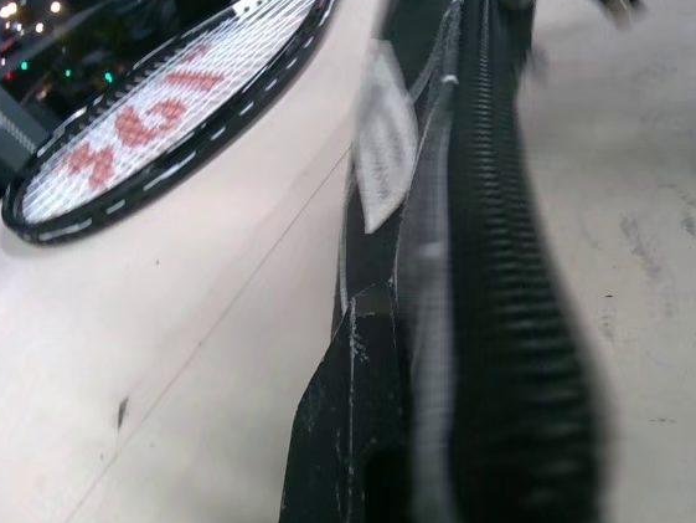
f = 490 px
am i right that the surface at column 60, row 183 is further from camera than the surface at column 403, row 338
(yes/no)
yes
How far from the camera would you say the surface at column 14, row 360 is? Roughly is fine.
0.28 m
Which of the surface at column 14, row 411 and the surface at column 627, row 301 is at the greater distance from the camera?
the surface at column 14, row 411
How far is the surface at column 192, row 71 from where the picture was taken? Roughly is fine.
0.46 m
How far away from the viewer does the surface at column 598, row 275 sit? Roughly is fine.
0.16 m
